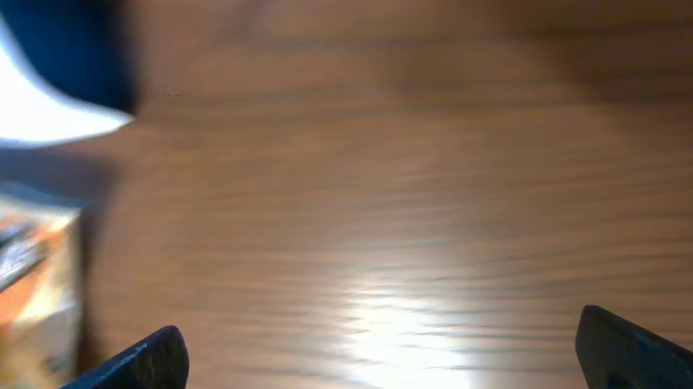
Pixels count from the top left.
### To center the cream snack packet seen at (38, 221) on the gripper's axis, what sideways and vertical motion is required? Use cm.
left 18.7 cm and down 2.3 cm

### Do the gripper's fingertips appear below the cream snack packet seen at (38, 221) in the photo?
yes

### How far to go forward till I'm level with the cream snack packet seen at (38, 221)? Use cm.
11.7 cm

